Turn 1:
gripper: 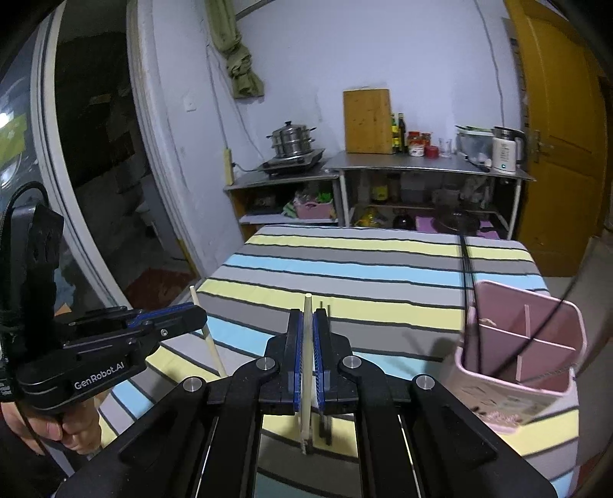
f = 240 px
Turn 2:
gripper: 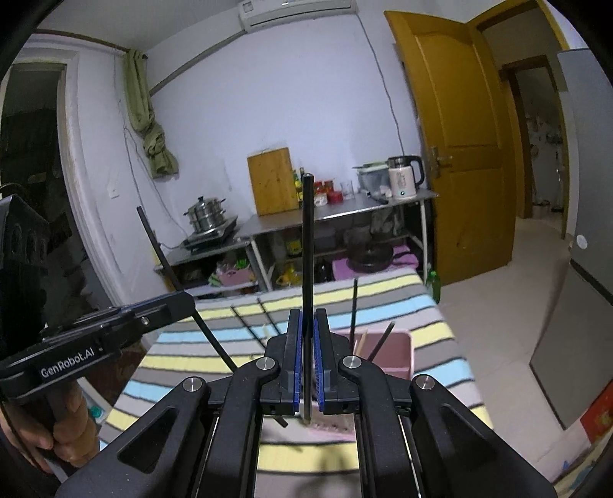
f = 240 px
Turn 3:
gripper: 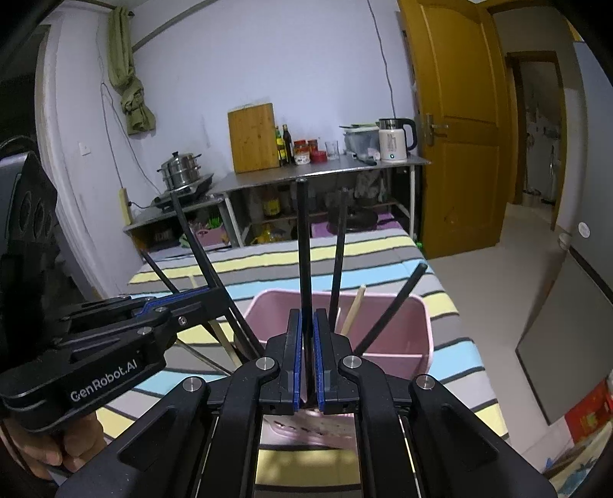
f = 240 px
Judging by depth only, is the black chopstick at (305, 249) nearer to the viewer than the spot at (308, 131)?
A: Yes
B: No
A: Yes

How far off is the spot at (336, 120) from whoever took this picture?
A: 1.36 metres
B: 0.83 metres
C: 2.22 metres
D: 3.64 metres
A: 1.36 metres

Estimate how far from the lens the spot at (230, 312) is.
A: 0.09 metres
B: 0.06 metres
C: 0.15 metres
C: 0.15 metres

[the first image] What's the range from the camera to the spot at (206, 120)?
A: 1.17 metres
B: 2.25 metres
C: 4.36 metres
A: 1.17 metres

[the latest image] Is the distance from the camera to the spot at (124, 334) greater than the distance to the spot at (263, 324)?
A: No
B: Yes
A: No

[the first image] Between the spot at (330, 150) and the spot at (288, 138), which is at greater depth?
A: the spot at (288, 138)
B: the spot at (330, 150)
B: the spot at (330, 150)

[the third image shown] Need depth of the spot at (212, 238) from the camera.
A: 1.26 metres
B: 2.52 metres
A: 1.26 metres

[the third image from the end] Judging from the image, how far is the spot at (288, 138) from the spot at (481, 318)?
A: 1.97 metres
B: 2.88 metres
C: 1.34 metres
C: 1.34 metres

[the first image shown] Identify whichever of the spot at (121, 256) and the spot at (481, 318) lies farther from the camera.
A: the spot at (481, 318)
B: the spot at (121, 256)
B: the spot at (121, 256)

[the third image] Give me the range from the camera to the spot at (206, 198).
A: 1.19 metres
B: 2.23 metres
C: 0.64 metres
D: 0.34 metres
A: 1.19 metres

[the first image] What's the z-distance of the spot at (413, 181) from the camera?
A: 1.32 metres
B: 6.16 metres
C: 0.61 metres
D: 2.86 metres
A: 1.32 metres

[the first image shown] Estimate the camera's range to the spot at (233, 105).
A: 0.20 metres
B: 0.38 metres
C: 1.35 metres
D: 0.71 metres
C: 1.35 metres

